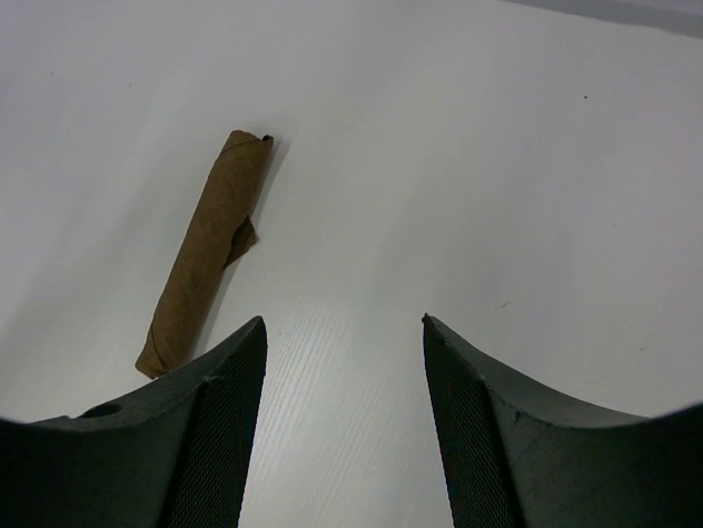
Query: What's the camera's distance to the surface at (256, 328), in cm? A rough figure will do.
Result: 14 cm
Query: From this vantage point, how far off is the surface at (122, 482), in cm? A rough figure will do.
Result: 6 cm
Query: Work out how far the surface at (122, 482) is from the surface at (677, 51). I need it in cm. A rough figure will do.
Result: 49 cm
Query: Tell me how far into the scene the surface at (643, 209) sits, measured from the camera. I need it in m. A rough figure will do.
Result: 0.36 m
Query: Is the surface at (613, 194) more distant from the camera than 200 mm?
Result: yep
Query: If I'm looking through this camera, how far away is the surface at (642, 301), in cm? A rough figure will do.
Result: 34 cm
